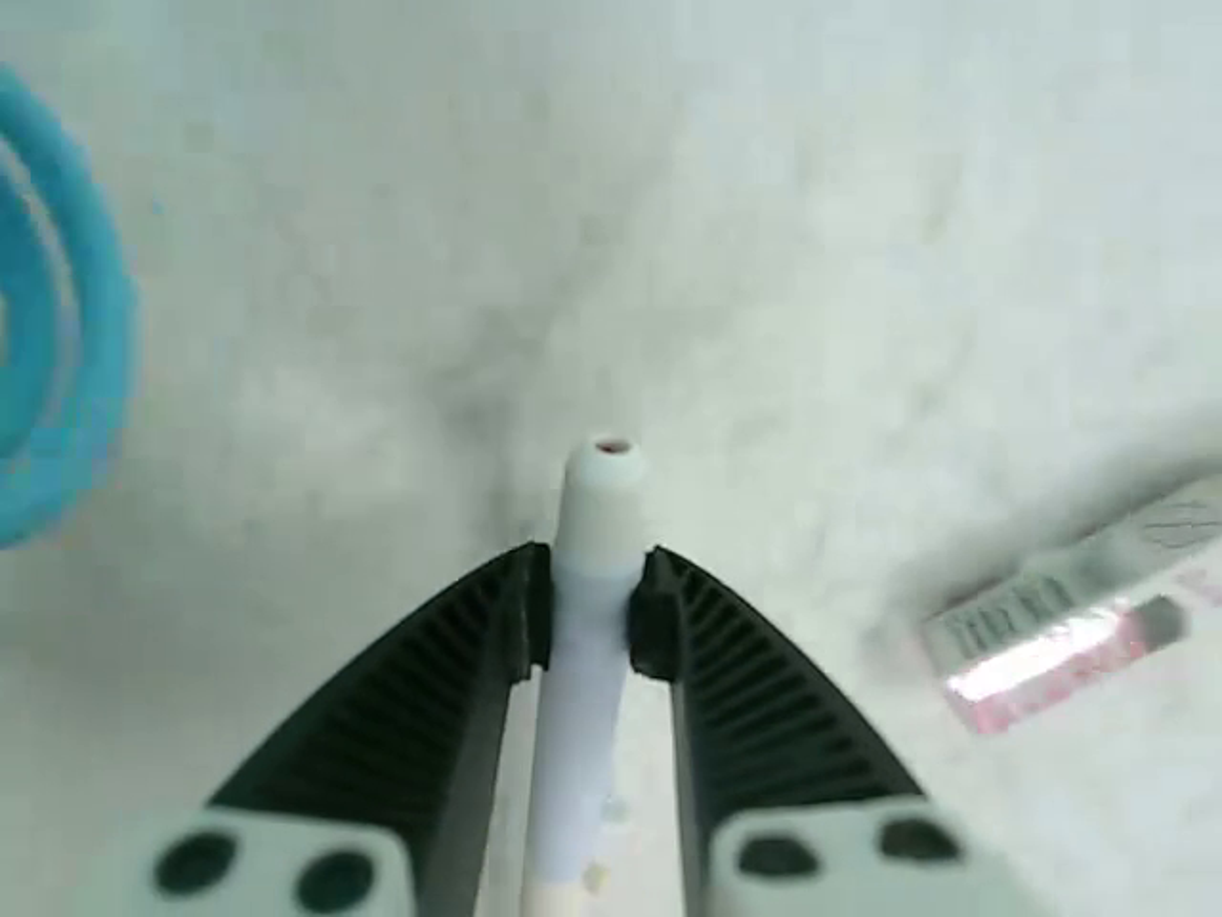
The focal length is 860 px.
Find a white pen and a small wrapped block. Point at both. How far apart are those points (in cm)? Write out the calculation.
White pen: pixel (577, 726), depth: about 14.2 cm
Small wrapped block: pixel (1058, 621), depth: about 14.9 cm
Difference in the image plane: about 8.4 cm
Depth difference = 14.9 - 14.2 = 0.7 cm
Straight-line distance = sqrt(difference in the image plane^2 + depth difference^2) = sqrt(8.4^2 + 0.7^2) = 8.4 cm
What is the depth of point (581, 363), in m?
0.15
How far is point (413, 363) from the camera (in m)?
0.15
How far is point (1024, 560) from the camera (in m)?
0.16
